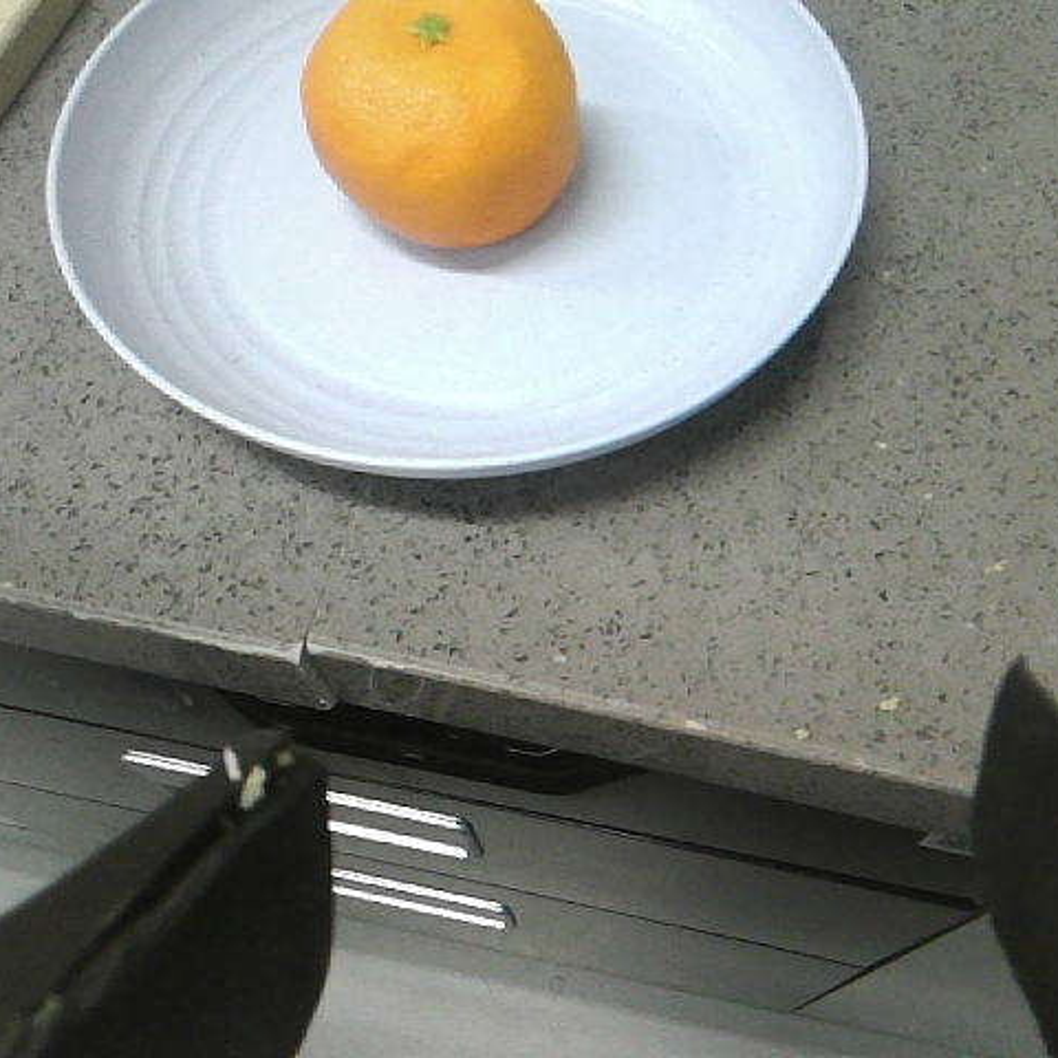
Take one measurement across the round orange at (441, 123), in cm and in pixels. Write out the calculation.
Real size ≈ 7.2 cm
Edge pixels: (307, 123), (578, 123)
Size in pixels = 578 − 307 = 271 px
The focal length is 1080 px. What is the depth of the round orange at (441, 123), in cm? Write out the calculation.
Depth = focal length × real size / size in pixels = 1080 × 7.2 / 271 = 28.7 cm
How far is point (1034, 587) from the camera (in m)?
0.27
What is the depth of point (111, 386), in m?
0.30
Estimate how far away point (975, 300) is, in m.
0.32
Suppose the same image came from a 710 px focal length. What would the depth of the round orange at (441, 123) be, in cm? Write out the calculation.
Depth = focal length × real size / size in pixels = 710 × 7.2 / 271 = 18.9 cm
